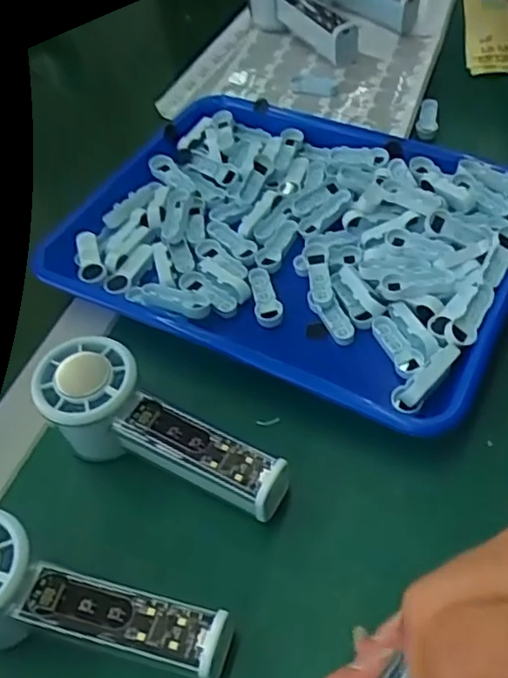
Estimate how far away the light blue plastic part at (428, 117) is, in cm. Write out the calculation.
Endpoints: (427, 98), (427, 141)
True size ≈ 3.9 cm
Size in pixels = 141 - 98 = 43 px
Focal length ≈ 640 px
Distance = focal length · true size / size in pixels = 640 · 3.9 / 43 = 58.0 cm
